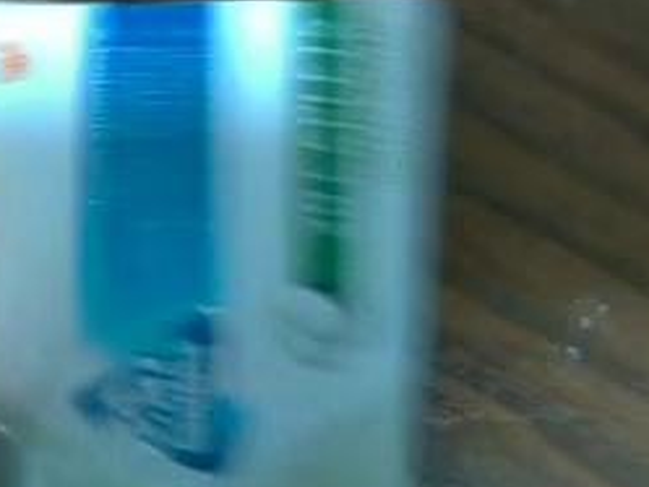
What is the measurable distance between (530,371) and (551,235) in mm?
20

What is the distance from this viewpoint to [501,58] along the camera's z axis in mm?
118

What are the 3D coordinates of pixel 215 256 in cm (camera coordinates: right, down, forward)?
(-1.2, 0.1, 9.3)

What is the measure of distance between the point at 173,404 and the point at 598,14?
78 millimetres

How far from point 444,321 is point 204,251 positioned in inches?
1.73

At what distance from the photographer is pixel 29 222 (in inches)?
3.61

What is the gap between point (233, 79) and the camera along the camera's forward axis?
0.294 ft

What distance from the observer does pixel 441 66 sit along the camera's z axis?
11.8 centimetres

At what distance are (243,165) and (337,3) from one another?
2.0 cm

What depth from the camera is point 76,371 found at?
3.76 inches

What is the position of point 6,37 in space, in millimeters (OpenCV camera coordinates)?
(-34, -22, 88)

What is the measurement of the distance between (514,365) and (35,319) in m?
0.07

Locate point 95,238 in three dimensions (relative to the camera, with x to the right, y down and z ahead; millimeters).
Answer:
(-25, -1, 92)

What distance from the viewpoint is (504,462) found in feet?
0.41

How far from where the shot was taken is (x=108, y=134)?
9.0 cm

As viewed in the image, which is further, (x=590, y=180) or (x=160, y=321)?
(x=590, y=180)

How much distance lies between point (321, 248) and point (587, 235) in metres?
0.05

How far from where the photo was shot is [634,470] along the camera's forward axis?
0.419 feet

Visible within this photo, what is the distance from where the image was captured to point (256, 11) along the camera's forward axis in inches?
3.49

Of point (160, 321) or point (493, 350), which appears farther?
point (493, 350)

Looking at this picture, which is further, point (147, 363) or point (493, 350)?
point (493, 350)
